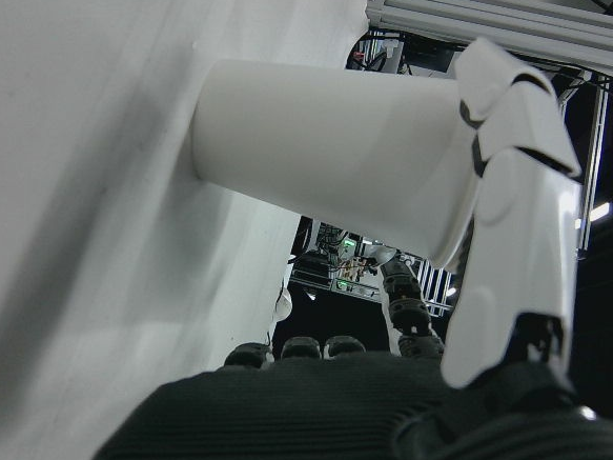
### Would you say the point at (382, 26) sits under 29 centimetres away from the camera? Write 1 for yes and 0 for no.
0

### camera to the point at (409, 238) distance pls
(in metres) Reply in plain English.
From the viewpoint of this photo, the point at (409, 238) is 0.172 metres away.

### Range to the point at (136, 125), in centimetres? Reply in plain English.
The z-distance from the camera to the point at (136, 125) is 14.8 centimetres.

